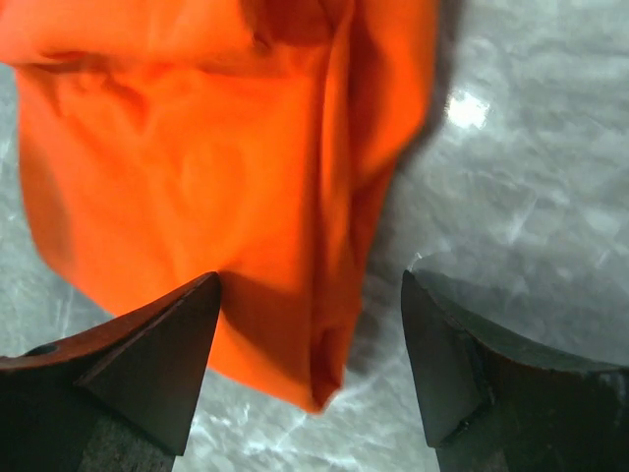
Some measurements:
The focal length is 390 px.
### Measure the straight-line distance from the surface at (x=282, y=27) to the surface at (x=428, y=282). In m, please. A rough figure will do.
Roughly 0.10 m

### What is the distance between the shirt at (x=226, y=177) and the surface at (x=487, y=238), measured point to point in m? A rough figure will do.
Roughly 0.10 m

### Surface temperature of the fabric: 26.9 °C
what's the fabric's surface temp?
26.9 °C

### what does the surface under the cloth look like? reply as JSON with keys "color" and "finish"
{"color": "grey", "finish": "shiny, mottled"}

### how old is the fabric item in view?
can't tell from a photo

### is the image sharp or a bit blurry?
It's a bit blurry, with soft detail throughout.

### what depth is the surface at (x=206, y=390) at
In m, please. A rough figure will do.
Roughly 0.23 m

### The surface at (x=371, y=377) from the surface at (x=206, y=390), distance in m? A rough figure will do.
Roughly 0.12 m

